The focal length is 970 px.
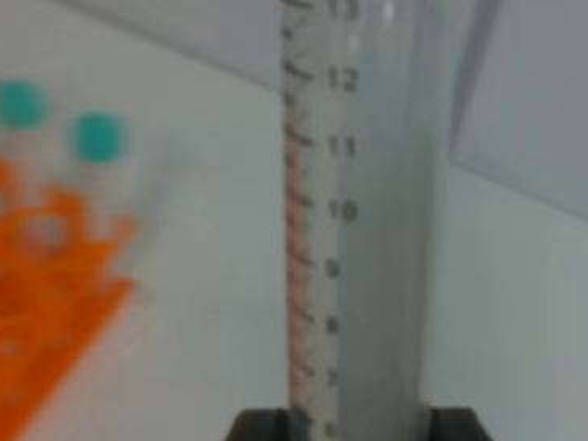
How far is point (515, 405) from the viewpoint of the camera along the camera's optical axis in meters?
0.506

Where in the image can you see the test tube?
[354,164]

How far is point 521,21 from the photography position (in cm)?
54.0

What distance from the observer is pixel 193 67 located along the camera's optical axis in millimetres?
643

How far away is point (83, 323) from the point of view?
46.4 centimetres

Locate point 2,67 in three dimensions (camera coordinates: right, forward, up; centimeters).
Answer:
(-17.7, 60.1, 9.3)

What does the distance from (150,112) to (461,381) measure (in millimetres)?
252

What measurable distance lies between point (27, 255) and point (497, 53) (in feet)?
0.942

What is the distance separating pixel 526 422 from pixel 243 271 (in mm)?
170

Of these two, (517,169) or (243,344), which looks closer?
(243,344)

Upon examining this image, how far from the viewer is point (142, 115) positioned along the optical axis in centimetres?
60.1

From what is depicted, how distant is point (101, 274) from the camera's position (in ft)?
1.526

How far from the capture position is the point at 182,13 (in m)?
0.629

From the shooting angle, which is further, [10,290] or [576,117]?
[576,117]

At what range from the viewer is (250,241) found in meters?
0.548

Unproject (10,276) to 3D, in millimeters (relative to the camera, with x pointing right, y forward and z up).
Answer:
(-127, 443, -25)

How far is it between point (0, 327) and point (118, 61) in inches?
10.10
